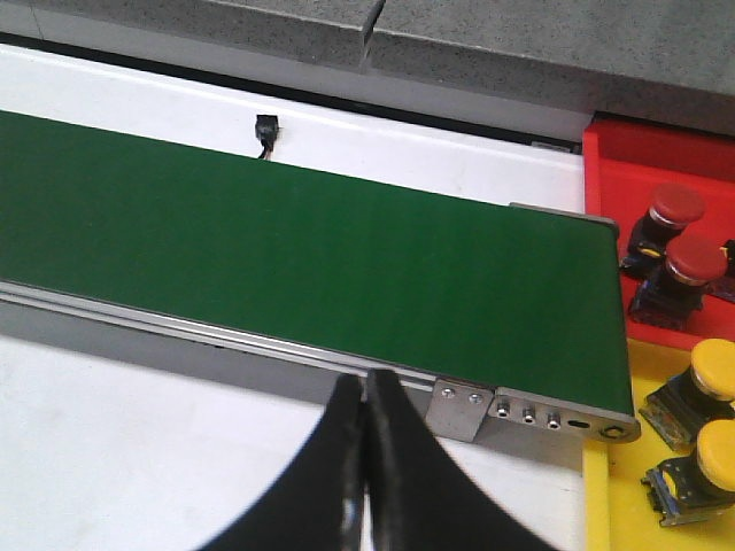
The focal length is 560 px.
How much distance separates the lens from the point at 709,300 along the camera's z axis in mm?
451

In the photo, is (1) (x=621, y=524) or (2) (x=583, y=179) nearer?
(1) (x=621, y=524)

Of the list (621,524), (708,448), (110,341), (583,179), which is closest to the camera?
(708,448)

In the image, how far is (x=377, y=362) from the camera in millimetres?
325

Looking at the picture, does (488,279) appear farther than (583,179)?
No

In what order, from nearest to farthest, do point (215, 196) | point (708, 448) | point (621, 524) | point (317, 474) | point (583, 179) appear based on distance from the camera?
point (317, 474)
point (708, 448)
point (621, 524)
point (215, 196)
point (583, 179)

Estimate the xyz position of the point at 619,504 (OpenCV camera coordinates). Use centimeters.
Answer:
(15.6, 14.8, 34.8)

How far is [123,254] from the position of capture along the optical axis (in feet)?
1.190

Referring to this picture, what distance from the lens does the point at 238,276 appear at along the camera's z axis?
1.168 feet

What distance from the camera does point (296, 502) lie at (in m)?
0.070

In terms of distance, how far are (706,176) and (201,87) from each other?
0.514 m

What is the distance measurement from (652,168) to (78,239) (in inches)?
19.94

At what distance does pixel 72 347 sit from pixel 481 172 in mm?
374

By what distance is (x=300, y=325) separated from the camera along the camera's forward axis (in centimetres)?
33.5

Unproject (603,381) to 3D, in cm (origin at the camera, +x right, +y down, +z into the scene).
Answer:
(13.6, 6.8, 32.3)

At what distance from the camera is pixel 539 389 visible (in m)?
0.317

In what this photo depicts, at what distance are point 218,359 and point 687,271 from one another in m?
0.309

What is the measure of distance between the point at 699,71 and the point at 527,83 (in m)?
0.147

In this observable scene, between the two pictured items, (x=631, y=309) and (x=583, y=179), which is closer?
(x=631, y=309)

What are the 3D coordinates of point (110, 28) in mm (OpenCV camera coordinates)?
(-261, -241, 588)

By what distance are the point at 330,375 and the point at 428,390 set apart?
0.060 meters

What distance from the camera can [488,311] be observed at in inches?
13.78

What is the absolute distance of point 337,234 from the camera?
38.4cm
